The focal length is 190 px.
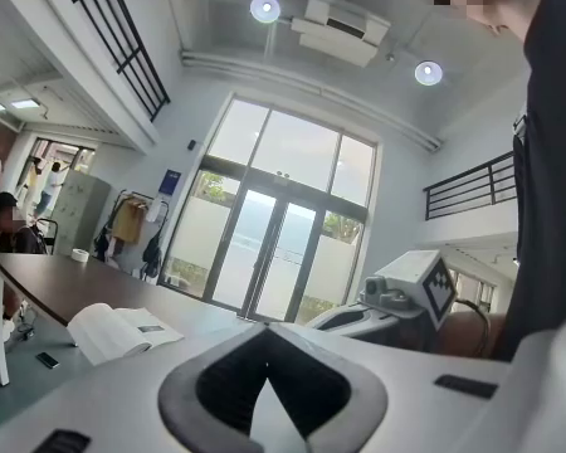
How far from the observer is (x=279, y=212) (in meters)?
3.610

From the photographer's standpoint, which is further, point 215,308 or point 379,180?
point 379,180

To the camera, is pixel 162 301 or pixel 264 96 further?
pixel 264 96

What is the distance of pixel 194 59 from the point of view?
3199 millimetres

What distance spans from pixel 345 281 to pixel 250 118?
3.971m

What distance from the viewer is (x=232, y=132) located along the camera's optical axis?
3726 millimetres

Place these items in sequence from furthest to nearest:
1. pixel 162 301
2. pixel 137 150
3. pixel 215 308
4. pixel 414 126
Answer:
1. pixel 414 126
2. pixel 137 150
3. pixel 215 308
4. pixel 162 301

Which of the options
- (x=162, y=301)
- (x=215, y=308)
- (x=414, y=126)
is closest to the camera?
(x=162, y=301)

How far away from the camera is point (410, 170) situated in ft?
12.993

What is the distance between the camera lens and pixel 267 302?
3.321 meters

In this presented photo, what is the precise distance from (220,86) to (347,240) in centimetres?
433.9

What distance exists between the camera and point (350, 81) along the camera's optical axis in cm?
366.8

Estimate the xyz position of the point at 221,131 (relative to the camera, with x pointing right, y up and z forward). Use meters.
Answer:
(-1.272, 2.052, 3.695)

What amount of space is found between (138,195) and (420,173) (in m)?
5.917

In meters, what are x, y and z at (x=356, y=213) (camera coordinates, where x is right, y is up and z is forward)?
(1.520, 0.274, 3.838)

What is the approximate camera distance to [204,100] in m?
3.428

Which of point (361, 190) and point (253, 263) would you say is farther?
point (361, 190)

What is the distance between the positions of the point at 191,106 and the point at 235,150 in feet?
4.574

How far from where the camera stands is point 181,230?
10.731 ft

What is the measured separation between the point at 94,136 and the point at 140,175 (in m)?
1.767

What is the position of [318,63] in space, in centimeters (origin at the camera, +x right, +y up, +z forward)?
(90.9, 376.0, 363.0)

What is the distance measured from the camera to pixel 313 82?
11.287ft

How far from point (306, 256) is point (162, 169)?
316.4 cm
